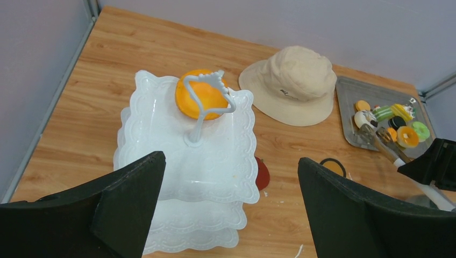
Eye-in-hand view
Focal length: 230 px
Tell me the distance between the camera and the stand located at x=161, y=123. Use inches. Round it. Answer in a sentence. From the viewpoint of this photo, the stand located at x=161, y=123 is 10 in away.
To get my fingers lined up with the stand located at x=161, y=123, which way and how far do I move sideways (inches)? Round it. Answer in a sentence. The side-to-side move that centers the gripper on the stand located at x=161, y=123 is 3 in left.
